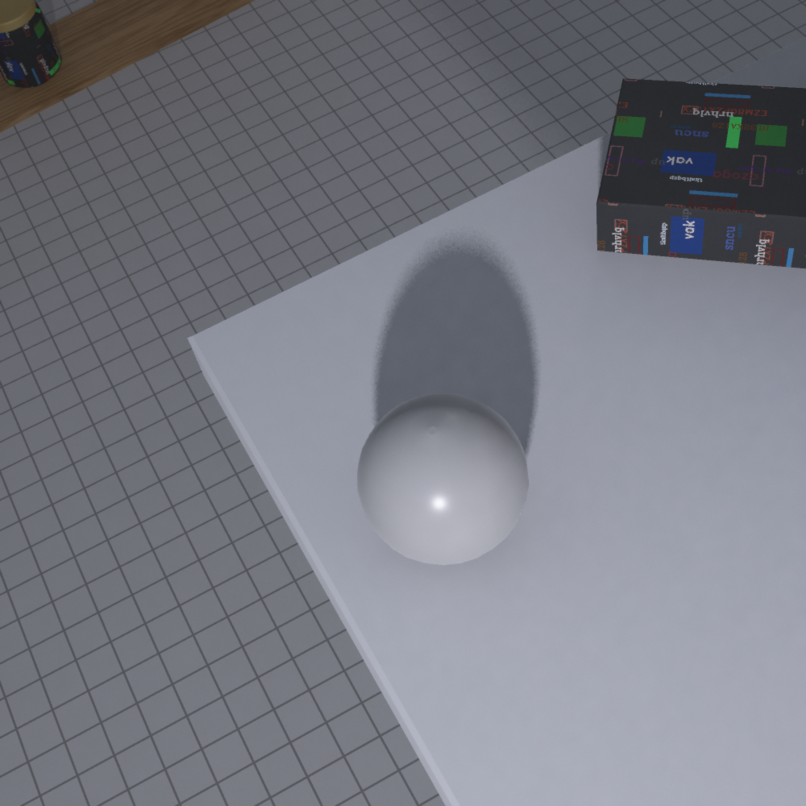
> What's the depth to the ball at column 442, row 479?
39.9 centimetres.
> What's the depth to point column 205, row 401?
147.3 centimetres.
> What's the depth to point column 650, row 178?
49.4 centimetres.
